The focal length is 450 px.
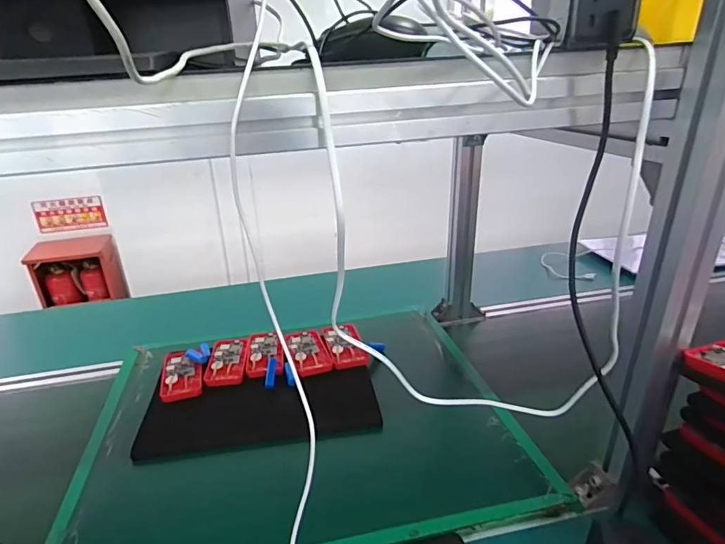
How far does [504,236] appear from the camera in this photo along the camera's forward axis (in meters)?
1.404

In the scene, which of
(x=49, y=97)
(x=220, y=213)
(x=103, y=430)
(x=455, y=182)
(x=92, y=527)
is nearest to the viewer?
(x=49, y=97)

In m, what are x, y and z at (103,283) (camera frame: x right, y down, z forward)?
(-1.232, 0.057, 2.079)

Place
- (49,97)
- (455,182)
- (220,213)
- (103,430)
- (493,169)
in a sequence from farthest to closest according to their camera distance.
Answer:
(220,213), (493,169), (455,182), (103,430), (49,97)

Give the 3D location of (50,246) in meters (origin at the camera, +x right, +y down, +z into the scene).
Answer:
(-1.449, -0.120, 2.023)

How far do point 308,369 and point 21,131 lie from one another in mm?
535

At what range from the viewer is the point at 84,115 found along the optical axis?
0.977 ft

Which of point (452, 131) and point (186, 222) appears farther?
point (186, 222)

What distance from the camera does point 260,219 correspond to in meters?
2.000

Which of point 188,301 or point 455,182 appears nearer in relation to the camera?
point 455,182

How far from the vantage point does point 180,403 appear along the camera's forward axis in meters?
0.683

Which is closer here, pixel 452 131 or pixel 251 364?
pixel 452 131

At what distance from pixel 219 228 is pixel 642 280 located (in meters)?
1.764

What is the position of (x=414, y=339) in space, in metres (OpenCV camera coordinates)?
(0.099, 0.130, 0.873)

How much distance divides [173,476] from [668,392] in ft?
1.979

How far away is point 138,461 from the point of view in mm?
600

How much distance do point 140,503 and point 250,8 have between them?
24.63 inches

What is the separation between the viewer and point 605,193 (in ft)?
3.556

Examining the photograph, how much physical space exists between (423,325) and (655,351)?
18.97 inches

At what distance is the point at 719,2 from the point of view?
35.9 centimetres

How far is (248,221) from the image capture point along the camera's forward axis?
1.994m

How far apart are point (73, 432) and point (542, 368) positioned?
0.800 m

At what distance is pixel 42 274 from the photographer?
2.023 m
